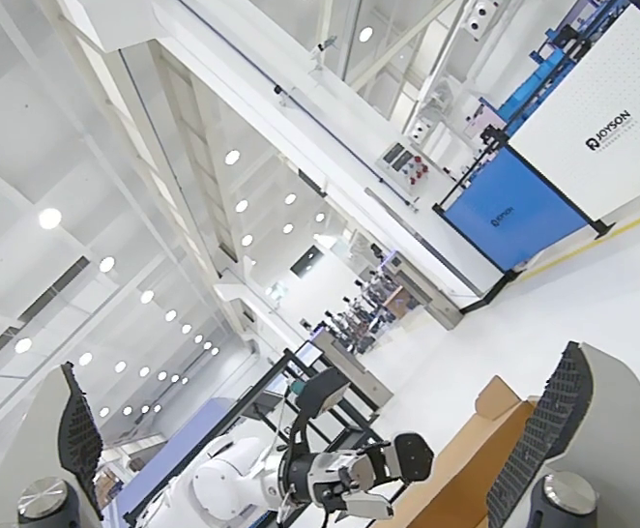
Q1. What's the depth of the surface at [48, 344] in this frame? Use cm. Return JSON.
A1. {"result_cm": 542.2}

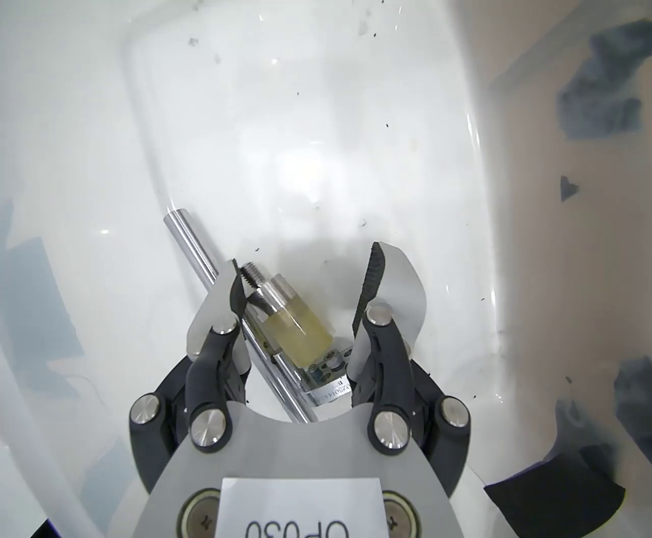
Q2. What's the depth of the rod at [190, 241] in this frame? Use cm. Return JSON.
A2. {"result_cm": 14.1}

